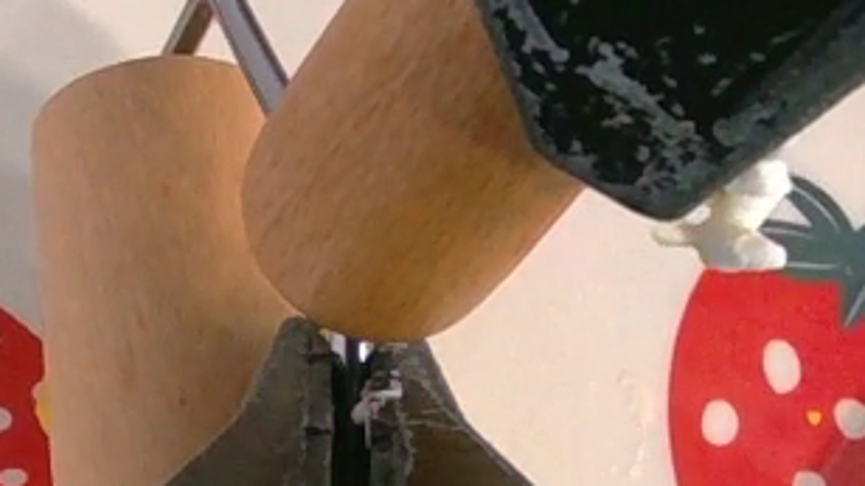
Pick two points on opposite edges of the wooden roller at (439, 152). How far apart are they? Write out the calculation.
Physical size ≈ 2.7 cm
Endpoints: (303, 62), (551, 227)
Size in the image = √((551 - 303)² + (227 - 62)²) = 298 px
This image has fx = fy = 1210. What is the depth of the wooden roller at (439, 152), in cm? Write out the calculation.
Distance = focal length × physical size / size in the image = 1210 × 2.7 / 298 = 11.0 cm
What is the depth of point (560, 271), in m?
0.233
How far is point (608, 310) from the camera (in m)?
0.230
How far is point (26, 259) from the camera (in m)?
0.227
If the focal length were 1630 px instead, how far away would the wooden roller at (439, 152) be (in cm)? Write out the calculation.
Distance = focal length × physical size / size in the image = 1630 × 2.7 / 298 = 14.8 cm
